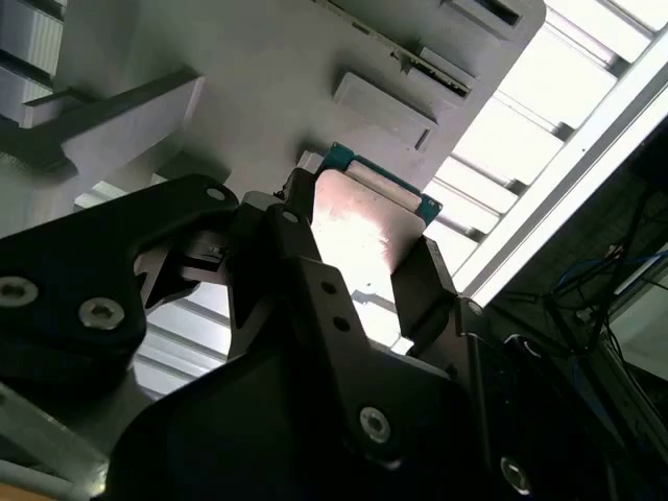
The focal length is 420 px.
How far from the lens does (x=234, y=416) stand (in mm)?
63

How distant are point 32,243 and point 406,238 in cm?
11.4

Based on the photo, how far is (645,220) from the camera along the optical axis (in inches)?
44.63

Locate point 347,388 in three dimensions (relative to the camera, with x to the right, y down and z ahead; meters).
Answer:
(0.002, 0.023, 0.067)

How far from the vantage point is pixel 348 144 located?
0.792 ft

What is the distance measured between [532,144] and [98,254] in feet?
0.781

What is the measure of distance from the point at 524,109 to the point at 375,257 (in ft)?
0.471

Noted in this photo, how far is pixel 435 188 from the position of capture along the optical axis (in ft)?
0.851

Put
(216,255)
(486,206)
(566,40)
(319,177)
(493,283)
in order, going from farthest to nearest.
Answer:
(493,283), (486,206), (566,40), (319,177), (216,255)

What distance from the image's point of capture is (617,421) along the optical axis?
0.857m

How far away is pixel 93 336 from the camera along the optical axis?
62 millimetres

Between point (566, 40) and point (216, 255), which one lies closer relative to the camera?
point (216, 255)

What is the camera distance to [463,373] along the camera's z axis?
9.2cm

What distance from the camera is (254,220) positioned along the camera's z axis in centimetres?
11.3

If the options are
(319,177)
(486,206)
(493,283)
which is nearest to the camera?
(319,177)

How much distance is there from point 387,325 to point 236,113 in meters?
0.189

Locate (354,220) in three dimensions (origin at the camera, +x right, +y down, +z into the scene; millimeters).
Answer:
(8, -9, 148)

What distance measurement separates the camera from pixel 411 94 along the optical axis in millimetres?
225

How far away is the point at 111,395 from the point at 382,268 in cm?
11.0

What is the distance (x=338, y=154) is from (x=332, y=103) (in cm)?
10.3

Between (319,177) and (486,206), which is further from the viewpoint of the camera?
(486,206)

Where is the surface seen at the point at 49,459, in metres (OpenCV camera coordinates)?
(-0.040, 0.030, 0.058)

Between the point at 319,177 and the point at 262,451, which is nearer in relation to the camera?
the point at 262,451
